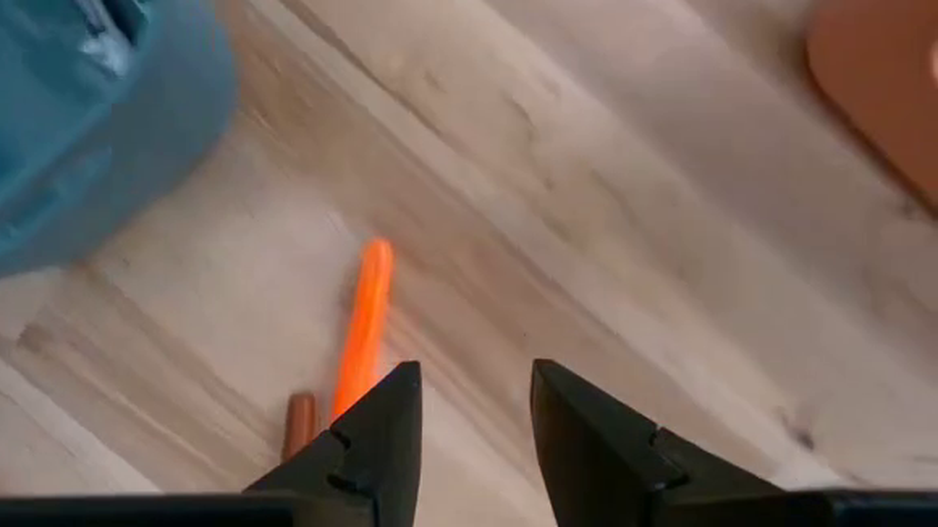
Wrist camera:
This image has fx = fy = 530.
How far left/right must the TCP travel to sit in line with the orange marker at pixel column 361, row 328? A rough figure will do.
4 cm left, roughly.

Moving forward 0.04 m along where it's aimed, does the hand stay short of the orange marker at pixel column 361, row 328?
Yes

